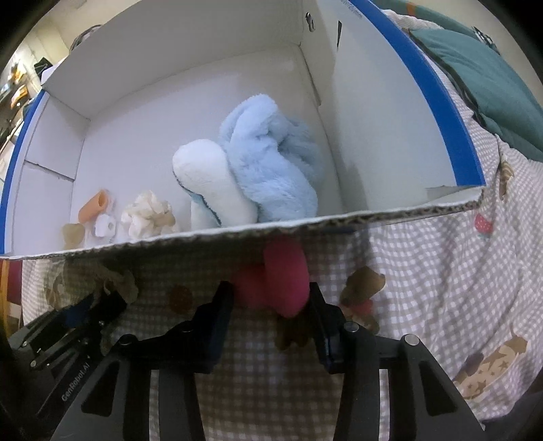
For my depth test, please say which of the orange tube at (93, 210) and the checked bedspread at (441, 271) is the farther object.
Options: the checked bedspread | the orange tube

the orange tube

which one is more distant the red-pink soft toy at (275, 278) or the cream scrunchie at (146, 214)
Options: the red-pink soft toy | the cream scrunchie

the cream scrunchie

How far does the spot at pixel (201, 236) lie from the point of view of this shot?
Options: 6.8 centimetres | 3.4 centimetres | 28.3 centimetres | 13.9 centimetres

3.4 centimetres

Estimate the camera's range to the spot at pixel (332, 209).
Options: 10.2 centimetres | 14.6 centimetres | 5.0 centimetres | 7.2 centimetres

14.6 centimetres

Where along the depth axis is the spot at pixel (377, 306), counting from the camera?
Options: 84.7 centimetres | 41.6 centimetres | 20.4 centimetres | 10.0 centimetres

10.0 centimetres

